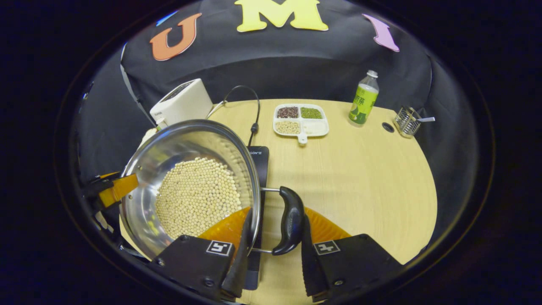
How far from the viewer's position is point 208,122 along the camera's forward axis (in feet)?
0.581

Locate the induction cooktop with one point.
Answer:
(258, 163)

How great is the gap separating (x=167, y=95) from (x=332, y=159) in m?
0.576

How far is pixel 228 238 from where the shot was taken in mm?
77

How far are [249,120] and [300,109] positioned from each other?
0.174 m

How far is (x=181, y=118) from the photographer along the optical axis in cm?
31.4

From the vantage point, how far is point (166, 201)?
7.28 inches

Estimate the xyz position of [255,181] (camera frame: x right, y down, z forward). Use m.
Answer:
(-0.017, 0.029, 0.130)

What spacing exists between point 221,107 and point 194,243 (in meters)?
0.553

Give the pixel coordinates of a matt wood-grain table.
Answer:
[360, 169]

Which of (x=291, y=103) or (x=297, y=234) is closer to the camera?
(x=297, y=234)

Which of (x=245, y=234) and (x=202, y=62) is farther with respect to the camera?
(x=202, y=62)

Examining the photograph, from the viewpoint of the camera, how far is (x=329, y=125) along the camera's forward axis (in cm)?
38.9

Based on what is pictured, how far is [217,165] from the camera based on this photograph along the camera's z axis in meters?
0.219

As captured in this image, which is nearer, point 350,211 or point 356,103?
point 350,211

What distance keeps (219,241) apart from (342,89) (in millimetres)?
724

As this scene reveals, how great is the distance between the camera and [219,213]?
0.174m

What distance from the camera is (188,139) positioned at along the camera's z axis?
0.664 ft

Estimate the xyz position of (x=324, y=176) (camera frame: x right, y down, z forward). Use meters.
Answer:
(0.119, 0.053, 0.289)
